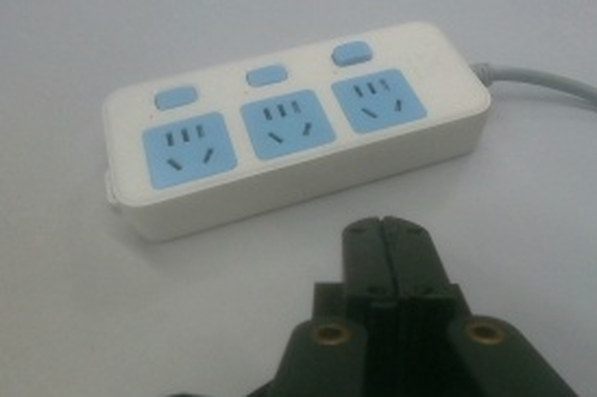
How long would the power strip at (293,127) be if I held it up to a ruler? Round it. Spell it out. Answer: seventeen centimetres
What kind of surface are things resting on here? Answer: A plain, pale grey surface
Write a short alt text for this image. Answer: A robot gripper in front of a white and blue power strip.
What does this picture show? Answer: A dark two-fingered gripper points toward a white power strip with three blue socket panels and three blue switches, lying on a plain pale surface.
